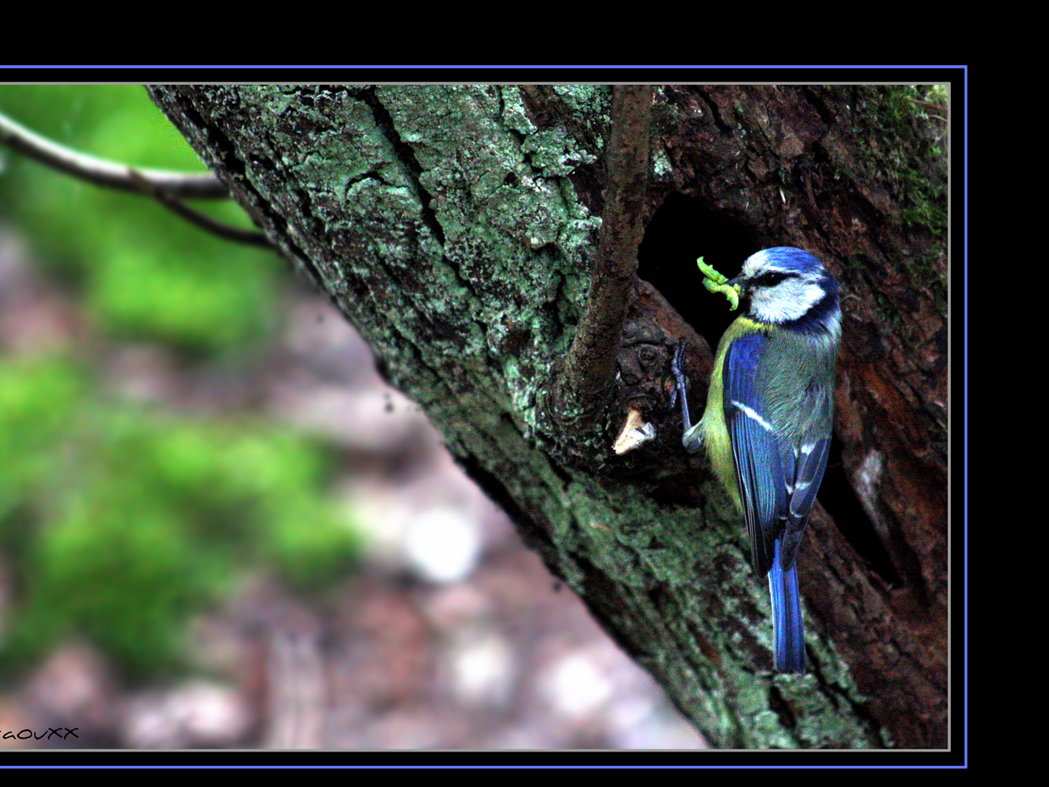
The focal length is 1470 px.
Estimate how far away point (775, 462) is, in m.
0.401
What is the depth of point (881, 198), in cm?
39.1
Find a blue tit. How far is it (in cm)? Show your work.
Location: (773, 419)
Edge pixels: (777, 664), (781, 246)
Size in pixels = √((781 − 777)² + (664 − 246)²) = 418 px
Real size ≈ 11.3 cm
Depth = focal length × real size / size in pixels = 1470 × 11.3 / 418 = 39.7 cm
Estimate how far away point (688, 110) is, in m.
0.380
